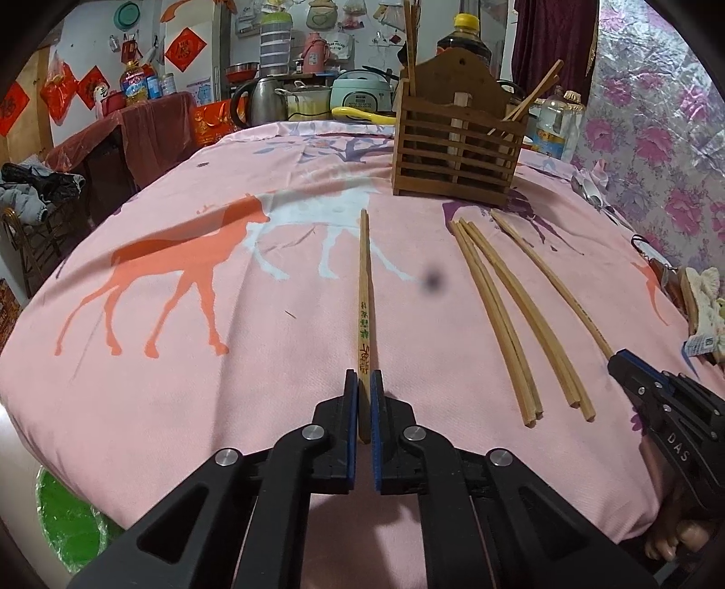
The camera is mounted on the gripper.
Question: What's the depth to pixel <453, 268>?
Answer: 204 millimeters.

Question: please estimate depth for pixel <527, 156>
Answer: 570 millimeters.

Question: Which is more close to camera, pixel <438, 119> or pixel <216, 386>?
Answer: Pixel <216, 386>.

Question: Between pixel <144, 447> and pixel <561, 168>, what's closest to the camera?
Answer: Pixel <144, 447>.

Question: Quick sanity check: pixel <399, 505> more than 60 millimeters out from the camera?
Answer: Yes.

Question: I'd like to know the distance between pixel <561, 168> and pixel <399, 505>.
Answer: 844 millimeters.

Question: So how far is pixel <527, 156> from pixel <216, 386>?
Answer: 813 millimeters.

